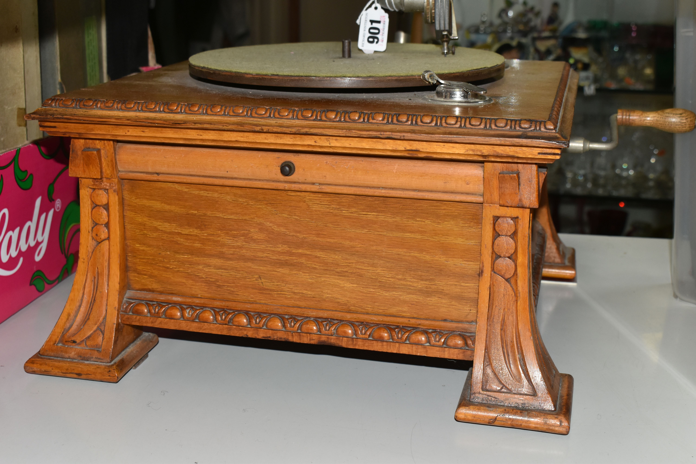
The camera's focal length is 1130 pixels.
Query: Let me know the depth of the front panel of cabinet at (305, 250). Use a full sentence.
Result: The photo places the front panel of cabinet at (305, 250) at a depth of 0.821 m.
Query: Work out how far the leg foot at (92, 366) is from the camera's viewpoint. Use a full sentence.
Result: The distance from the camera to the leg foot at (92, 366) is 0.845 m.
Query: Guess how far the wooden gramophone cabinet at (317, 228) is from the lens. Use a full sentence.
Result: In this image, the depth of the wooden gramophone cabinet at (317, 228) is roughly 0.814 m.
Query: In three-dimensional space, how far apart are the carved moulding on base at (302, 324) and the front panel of cabinet at (305, 250)? Use a full sentence.
Result: The front panel of cabinet at (305, 250) lies at a distance from the carved moulding on base at (302, 324) of about 0.055 m.
Query: How far are the wooden gramophone cabinet at (317, 228) and the spot at pixel (62, 278) from each other? Use a full sentence.
Result: Between the wooden gramophone cabinet at (317, 228) and the spot at pixel (62, 278), the distance is 0.330 m.
Query: Does the camera see the spot at pixel (52, 289) at a greater distance than the turntable platter?
Result: Yes.
Query: Is the distance from the camera to the spot at pixel (62, 278) smaller than the distance from the camera to the carved moulding on base at (302, 324)?
Result: No.
Query: distance from camera to the spot at pixel (123, 213)? Use a full sentence.
Result: The spot at pixel (123, 213) has a depth from the camera of 0.845 m.
